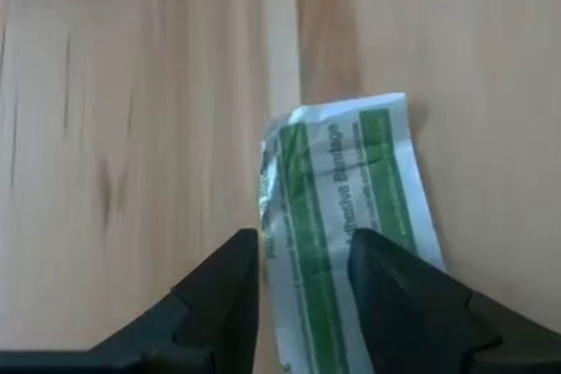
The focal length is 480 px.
Q: Please find the distance between the green-and-white strip packet located at column 347, row 206 and the gripper's fingertips. [mm] Format: JSON
A: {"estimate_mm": 21}
